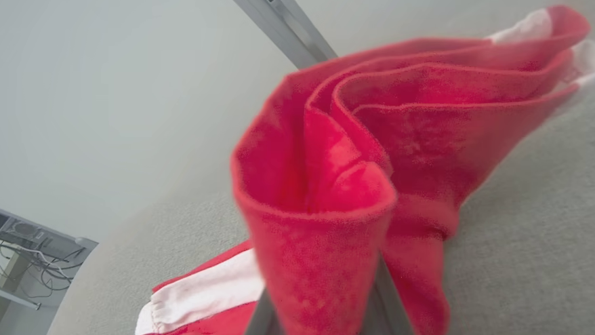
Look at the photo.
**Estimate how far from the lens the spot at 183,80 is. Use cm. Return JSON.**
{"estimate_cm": 67.1}

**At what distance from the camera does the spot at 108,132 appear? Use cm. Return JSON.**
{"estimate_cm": 78.0}

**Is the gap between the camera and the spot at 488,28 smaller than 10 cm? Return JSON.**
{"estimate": false}

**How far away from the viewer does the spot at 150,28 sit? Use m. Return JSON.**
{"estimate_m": 0.598}

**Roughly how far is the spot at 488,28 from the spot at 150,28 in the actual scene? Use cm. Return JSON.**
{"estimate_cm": 56.1}

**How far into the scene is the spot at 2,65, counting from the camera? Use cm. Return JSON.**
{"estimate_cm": 66.8}

